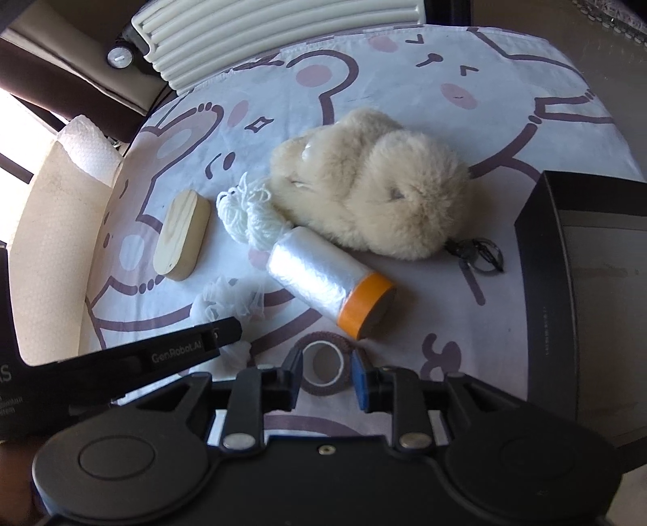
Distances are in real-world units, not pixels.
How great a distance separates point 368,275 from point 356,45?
12.67 inches

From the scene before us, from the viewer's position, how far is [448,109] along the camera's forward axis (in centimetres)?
24.2

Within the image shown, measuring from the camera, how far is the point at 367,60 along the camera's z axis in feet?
0.95

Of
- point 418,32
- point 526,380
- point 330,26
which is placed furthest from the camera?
point 330,26

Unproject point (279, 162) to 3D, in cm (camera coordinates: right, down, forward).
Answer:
(-3.8, -8.9, 21.2)

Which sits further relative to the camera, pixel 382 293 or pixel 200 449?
pixel 382 293

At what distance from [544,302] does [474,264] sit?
6.1 cm

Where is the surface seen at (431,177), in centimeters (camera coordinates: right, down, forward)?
(5.6, -5.7, 15.1)

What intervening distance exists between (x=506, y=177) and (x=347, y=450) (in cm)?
24.1

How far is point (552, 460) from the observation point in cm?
4.1

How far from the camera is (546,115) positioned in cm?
21.0

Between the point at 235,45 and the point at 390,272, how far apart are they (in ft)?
1.31

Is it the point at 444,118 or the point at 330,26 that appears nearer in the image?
the point at 444,118

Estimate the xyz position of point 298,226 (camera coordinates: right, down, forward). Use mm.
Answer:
(-23, -40, 220)

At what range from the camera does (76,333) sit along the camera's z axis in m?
0.34

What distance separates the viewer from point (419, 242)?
17.1cm

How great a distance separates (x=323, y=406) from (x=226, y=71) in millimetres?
462

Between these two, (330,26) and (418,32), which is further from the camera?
(330,26)

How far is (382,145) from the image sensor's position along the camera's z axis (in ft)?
0.54

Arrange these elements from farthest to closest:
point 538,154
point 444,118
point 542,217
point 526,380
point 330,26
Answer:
point 330,26 > point 444,118 > point 538,154 > point 526,380 > point 542,217

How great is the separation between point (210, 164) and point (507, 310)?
32.6 cm

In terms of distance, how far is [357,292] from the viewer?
177 mm

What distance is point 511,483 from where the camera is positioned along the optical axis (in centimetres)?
3.9
